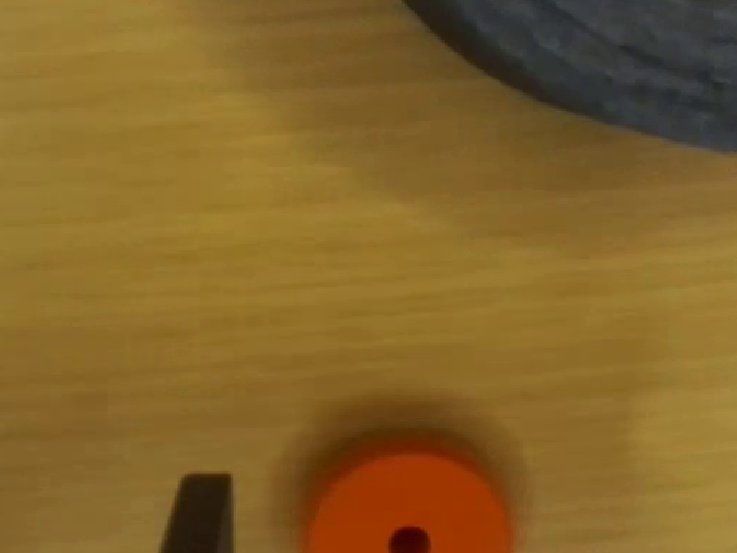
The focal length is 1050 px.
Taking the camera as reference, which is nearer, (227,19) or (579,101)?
(579,101)

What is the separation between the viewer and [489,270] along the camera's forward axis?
7.17 inches

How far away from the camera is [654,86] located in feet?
0.421

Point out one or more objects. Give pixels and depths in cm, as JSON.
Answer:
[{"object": "orange disc", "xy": [411, 507], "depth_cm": 18.1}]

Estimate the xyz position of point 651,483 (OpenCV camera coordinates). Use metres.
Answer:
(0.051, 0.038, 0.192)

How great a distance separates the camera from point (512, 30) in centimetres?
12.7

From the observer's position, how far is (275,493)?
0.621 ft

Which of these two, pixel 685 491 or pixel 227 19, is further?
pixel 685 491

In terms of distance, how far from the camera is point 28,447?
0.185m

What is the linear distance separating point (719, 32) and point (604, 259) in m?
0.061

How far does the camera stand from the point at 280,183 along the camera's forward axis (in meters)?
0.177

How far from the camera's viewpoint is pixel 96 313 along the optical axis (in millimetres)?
181

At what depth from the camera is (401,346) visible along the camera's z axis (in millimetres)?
184

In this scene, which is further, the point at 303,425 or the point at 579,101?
the point at 303,425

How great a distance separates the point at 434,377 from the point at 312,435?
24mm

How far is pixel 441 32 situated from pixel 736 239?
0.219 feet

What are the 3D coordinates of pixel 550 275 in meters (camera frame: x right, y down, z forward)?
(0.031, 0.000, 0.183)
